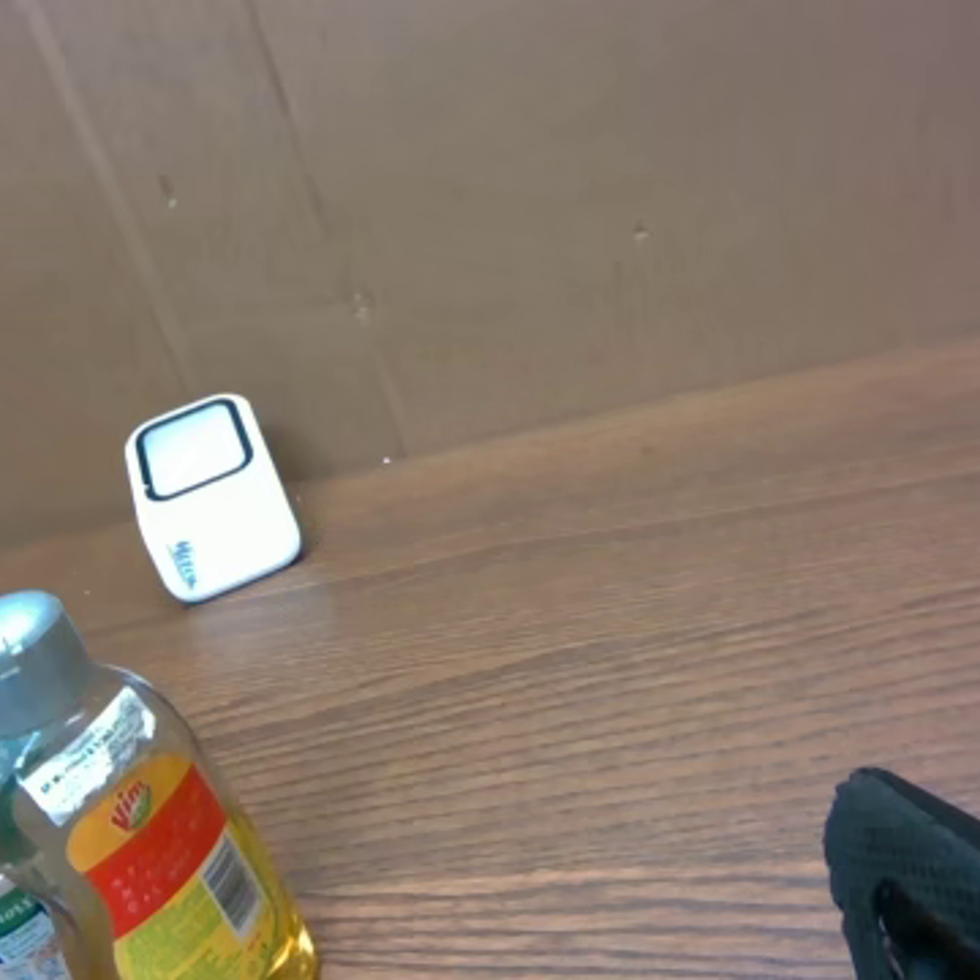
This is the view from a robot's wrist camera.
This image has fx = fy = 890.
Must the jaws be moved left so they line up with the bottle near x=115, y=828? Write 1 for yes and 0 for no.
1
How far in front of the end effector tip, along its axis, is the bottle near x=115, y=828 in centimetres? Use a full sentence.
To be level with the bottle near x=115, y=828, the gripper must still advance 9.8 centimetres.
Where is the bottle near x=115, y=828 vertically relative to where my hand is pointing, in the wrist camera image in centimetres? Use a full sentence.
On the wrist cam picture, the bottle near x=115, y=828 is away from where the fingers aim, vertically, by 10.4 centimetres down.
